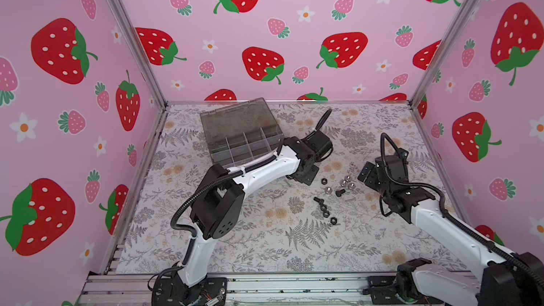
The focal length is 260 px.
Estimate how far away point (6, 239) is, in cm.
54.4
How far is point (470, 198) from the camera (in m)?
0.92
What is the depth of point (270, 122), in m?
1.14
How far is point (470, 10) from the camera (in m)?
0.90
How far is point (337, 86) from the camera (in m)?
1.20
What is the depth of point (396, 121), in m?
1.18
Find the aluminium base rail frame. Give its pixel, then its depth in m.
(120, 301), 0.741 m
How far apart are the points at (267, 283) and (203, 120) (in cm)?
68.3
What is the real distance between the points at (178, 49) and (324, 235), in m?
0.89
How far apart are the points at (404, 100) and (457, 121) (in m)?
0.30
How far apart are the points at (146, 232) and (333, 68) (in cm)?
93.8
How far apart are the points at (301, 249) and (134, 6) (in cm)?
99.4
